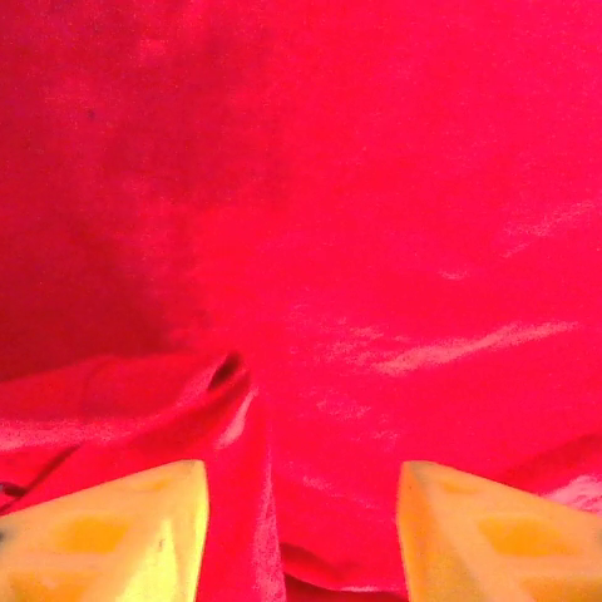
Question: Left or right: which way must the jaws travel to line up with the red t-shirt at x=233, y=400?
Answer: left

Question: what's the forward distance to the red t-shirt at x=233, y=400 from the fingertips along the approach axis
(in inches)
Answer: 1.9 in

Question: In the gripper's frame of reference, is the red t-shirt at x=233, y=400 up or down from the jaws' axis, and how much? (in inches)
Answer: 1.2 in down

